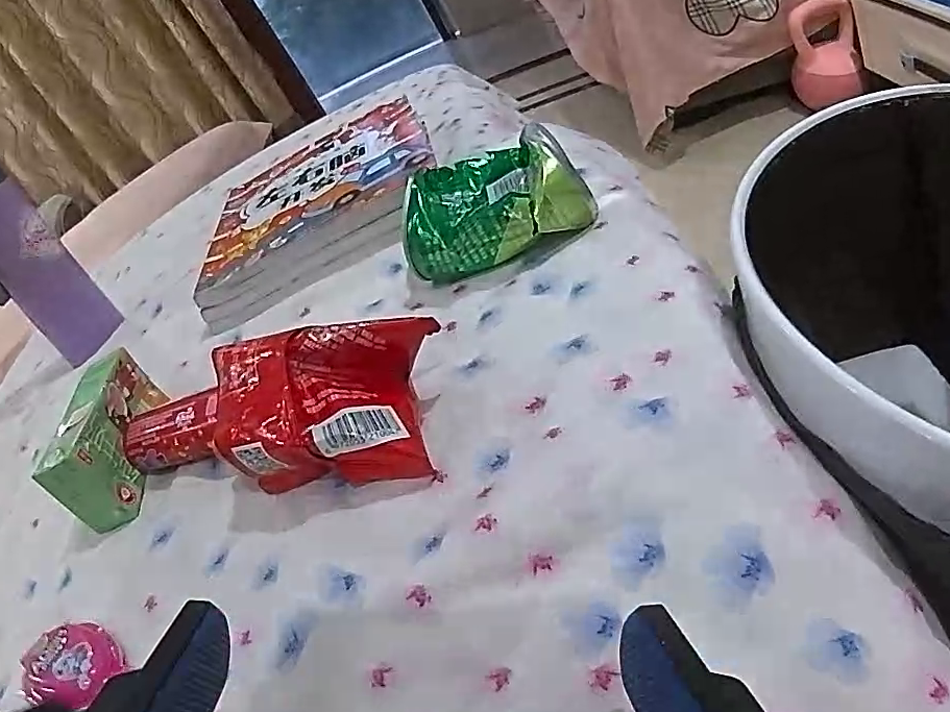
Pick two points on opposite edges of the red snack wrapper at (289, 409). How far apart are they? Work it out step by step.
Physical span ≈ 7.1 cm
Edges: (218, 418), (415, 396)
Span in the image = √((415 − 218)² + (418 − 396)²) = 198 px
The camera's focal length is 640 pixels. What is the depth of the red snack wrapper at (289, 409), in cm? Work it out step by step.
Depth = focal length × physical span / span in the image = 640 × 7.1 / 198 = 22.9 cm
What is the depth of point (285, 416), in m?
0.210
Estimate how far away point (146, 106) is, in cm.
201.1
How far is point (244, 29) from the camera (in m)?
1.913
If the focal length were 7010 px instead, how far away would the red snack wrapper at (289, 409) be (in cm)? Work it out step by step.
Depth = focal length × physical span / span in the image = 7010 × 7.1 / 198 = 251.4 cm
